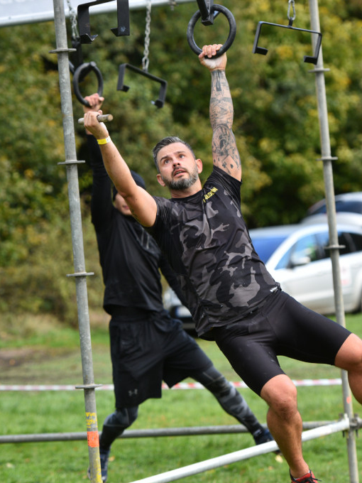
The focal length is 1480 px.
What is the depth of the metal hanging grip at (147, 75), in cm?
944.5
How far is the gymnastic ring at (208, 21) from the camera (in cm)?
798.8
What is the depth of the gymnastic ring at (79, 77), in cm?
771.1
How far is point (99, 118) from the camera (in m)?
6.879
